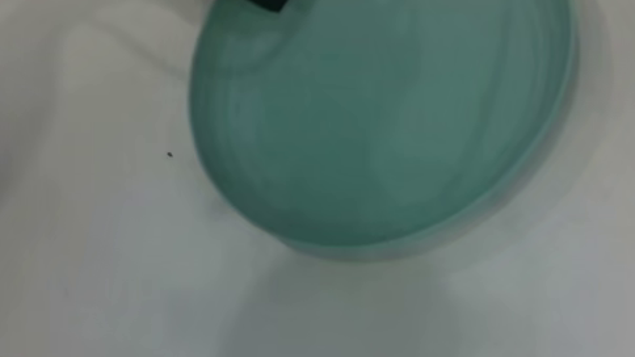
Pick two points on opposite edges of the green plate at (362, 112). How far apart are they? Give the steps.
Actual span: about 19.2 cm
Edge pixels: (190, 103), (560, 103)
Span in the image = 560 - 190 = 370 px
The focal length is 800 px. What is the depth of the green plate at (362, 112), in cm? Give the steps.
Distance = focal length * actual span / span in the image = 800 * 19.2 / 370 = 41.5 cm
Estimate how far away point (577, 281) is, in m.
0.356
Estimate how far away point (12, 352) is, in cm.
46.3
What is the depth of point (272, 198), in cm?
41.3
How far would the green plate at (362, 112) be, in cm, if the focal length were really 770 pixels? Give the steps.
Distance = focal length * actual span / span in the image = 770 * 19.2 / 370 = 40.0 cm
